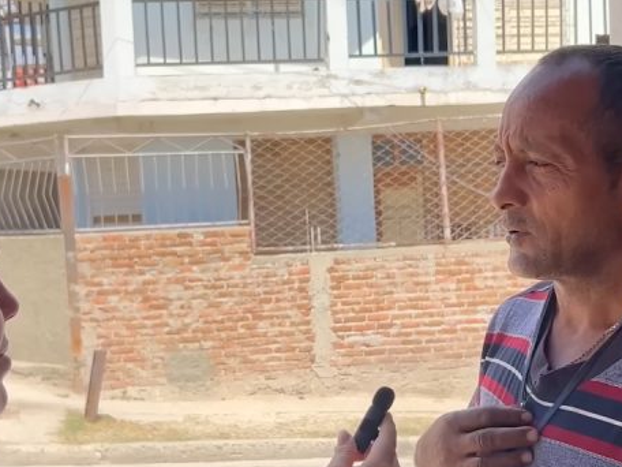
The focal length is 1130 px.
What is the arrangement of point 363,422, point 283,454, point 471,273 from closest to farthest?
point 363,422
point 283,454
point 471,273

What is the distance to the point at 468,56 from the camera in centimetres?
1359

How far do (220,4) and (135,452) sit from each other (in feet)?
18.6

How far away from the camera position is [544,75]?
5.38ft

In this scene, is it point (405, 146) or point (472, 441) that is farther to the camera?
point (405, 146)

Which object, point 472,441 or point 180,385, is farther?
point 180,385

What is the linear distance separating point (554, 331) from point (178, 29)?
443 inches

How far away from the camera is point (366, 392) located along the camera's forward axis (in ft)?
36.1

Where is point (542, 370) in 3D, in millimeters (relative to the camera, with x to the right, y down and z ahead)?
(337, 200, 1640)

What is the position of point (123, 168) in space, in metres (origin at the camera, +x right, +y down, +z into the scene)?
(-2.02, -0.69, 12.26)

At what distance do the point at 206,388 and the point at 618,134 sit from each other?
9609 millimetres

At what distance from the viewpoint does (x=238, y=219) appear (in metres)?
12.1

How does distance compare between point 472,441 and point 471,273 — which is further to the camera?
point 471,273

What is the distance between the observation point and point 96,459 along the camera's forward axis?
30.6 ft

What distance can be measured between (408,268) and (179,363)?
7.89 ft

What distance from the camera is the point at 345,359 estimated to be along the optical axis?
11.0m

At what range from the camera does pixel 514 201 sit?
1644 millimetres

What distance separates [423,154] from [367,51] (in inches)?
57.6

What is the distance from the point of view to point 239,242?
10.7 m

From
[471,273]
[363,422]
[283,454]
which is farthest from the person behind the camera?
[471,273]

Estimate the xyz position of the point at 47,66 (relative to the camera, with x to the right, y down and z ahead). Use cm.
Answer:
(-308, -194, 1335)

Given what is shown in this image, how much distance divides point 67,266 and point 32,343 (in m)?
1.39

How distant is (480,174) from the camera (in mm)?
12060
